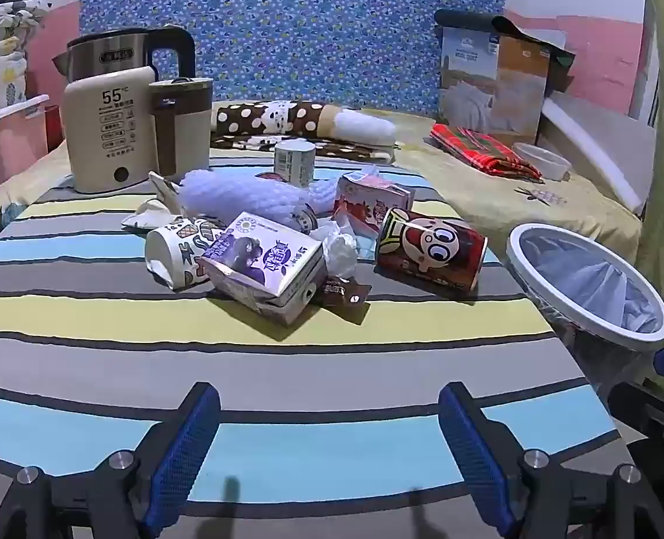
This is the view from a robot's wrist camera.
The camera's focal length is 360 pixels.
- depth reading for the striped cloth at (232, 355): 20.6 cm
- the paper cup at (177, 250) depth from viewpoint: 24.3 cm
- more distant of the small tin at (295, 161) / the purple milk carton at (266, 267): the small tin
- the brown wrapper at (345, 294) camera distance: 24.9 cm
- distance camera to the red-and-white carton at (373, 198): 33.5 cm
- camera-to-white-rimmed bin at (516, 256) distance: 35.1 cm
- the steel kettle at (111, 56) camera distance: 32.5 cm
